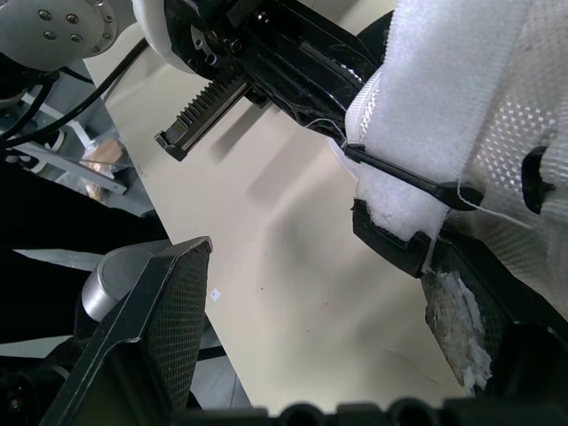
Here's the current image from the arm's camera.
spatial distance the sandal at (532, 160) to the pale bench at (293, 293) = 100mm
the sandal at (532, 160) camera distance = 60mm
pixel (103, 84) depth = 266mm
